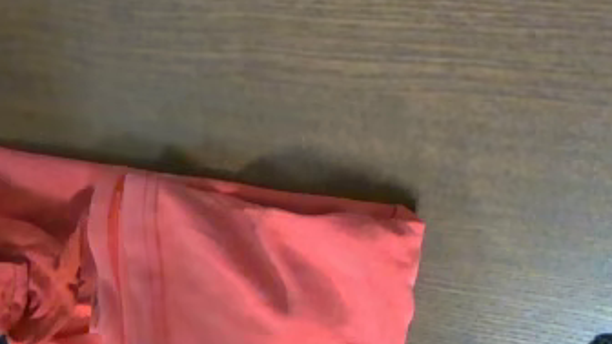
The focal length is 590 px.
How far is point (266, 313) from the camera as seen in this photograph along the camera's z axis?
291mm

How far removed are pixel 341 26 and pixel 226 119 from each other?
0.272ft

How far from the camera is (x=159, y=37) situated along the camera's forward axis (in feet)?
1.127

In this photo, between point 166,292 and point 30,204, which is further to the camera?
point 30,204

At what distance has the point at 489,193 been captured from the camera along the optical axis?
299 millimetres

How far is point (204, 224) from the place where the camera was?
30.7 cm

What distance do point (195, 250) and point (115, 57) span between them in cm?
13.1

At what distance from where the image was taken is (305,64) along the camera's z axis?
0.319 m

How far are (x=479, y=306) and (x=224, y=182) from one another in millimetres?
153

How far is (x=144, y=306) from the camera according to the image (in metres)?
0.325

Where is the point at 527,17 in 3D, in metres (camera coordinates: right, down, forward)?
(0.104, -0.073, 0.282)

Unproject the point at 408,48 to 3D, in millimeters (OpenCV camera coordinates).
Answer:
(52, -62, 301)

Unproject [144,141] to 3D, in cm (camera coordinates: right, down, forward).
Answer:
(-9.7, -1.8, 35.6)

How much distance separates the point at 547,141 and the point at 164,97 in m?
0.210

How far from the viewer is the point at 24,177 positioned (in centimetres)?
37.1

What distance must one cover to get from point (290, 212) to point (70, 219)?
150 mm

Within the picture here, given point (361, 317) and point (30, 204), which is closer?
point (361, 317)

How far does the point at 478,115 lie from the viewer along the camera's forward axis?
0.295 metres

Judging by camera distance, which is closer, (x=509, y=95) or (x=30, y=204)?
(x=509, y=95)

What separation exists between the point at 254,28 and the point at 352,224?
121mm

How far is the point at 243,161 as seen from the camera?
1.109ft

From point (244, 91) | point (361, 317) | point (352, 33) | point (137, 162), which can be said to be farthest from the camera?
point (137, 162)

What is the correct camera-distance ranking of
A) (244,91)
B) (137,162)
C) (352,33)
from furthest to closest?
(137,162) → (244,91) → (352,33)
